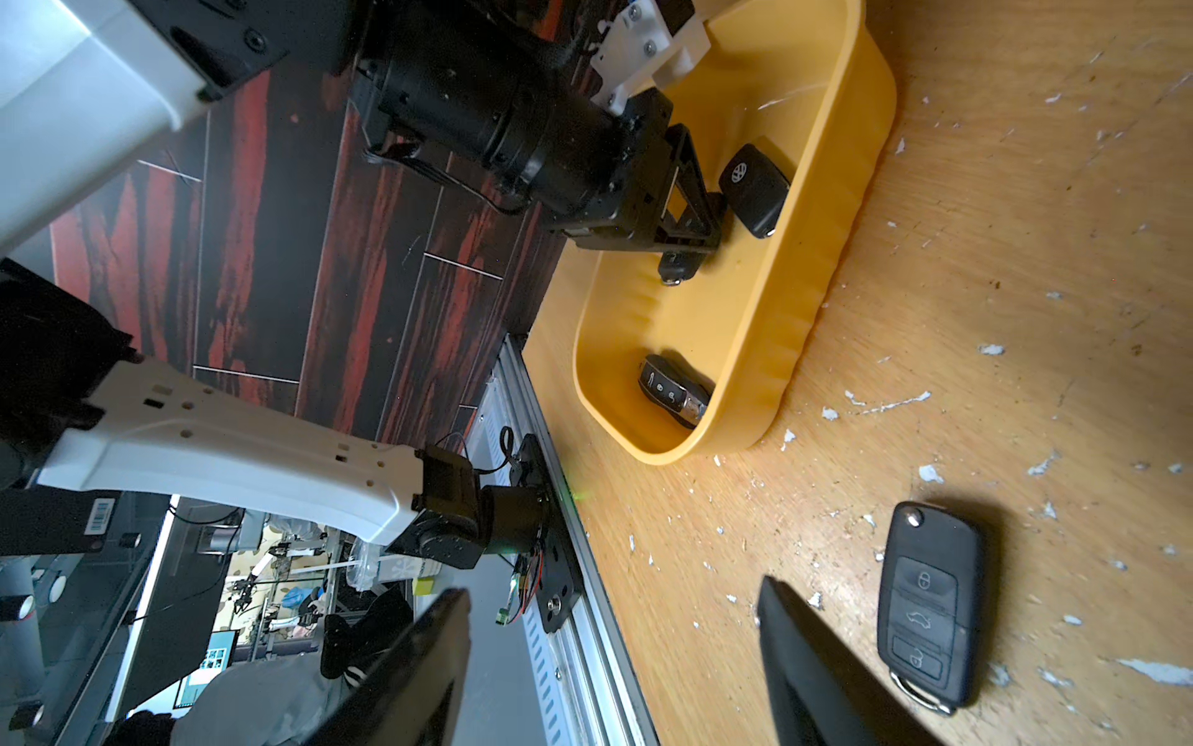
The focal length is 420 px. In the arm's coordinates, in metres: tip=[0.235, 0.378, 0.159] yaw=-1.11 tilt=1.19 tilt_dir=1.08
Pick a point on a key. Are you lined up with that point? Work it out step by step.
Key: pixel (934, 563)
Spot straight below the gripper: (890, 587)
Gap right in the picture ≈ 0.017 m
Gap up in the picture ≈ 0.009 m
Picture right, in the arm's axes = (cos(yaw), sin(yaw)) = (cos(-1.11), sin(-1.11)) = (0.445, -0.896)
Picture up, in the arm's axes = (-sin(yaw), cos(yaw)) = (0.896, 0.445)
Move = gap right · picture right + gap up · picture up = 0.017 · (0.445, -0.896) + 0.009 · (0.896, 0.445) = (0.016, -0.011) m
New position = tip + move = (0.235, 0.378) + (0.016, -0.011) = (0.251, 0.367) m
Length of the move = √(0.016² + (-0.011)²) = 0.019 m
Lined up (within 0.02 m)? 0.019 < 0.02, so yes
